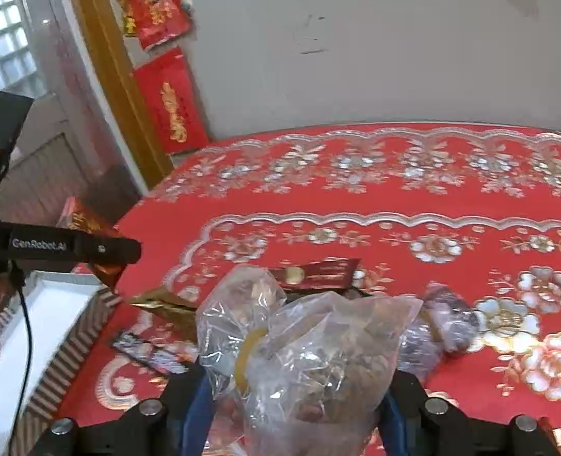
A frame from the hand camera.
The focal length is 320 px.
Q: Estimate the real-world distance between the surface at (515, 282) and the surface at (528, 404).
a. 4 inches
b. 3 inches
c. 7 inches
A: a
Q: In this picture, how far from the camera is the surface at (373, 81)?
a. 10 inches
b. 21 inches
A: b
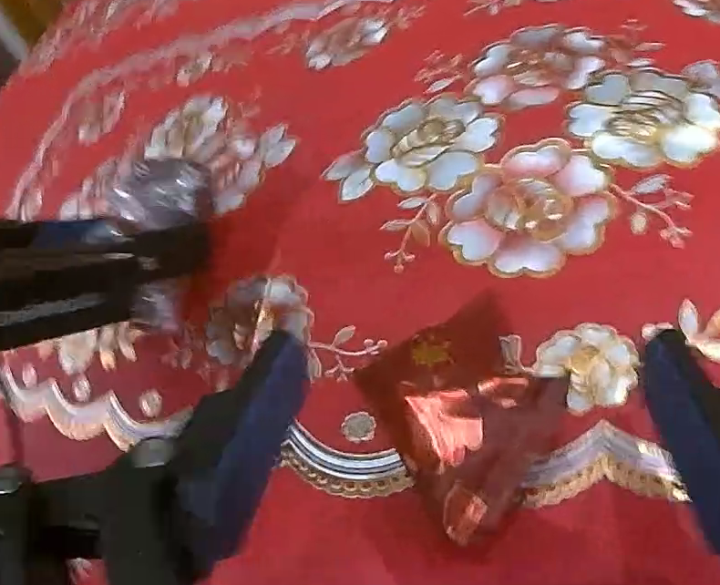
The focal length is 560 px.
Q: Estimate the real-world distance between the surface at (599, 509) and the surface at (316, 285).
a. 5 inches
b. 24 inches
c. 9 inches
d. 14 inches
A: a
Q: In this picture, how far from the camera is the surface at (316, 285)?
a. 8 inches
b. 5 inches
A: a
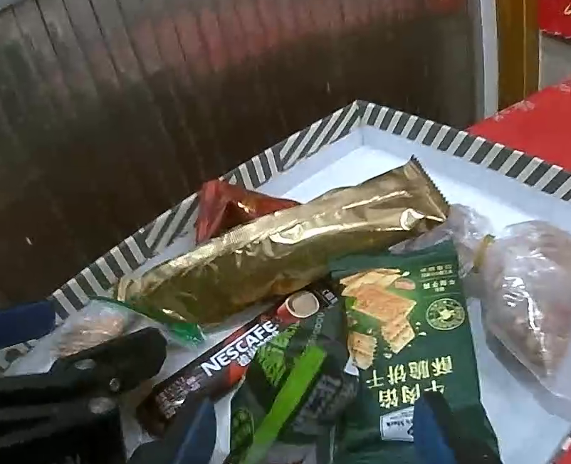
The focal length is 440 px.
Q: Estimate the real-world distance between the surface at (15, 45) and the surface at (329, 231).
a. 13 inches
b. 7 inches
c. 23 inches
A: a
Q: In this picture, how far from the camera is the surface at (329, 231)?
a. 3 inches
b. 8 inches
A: b
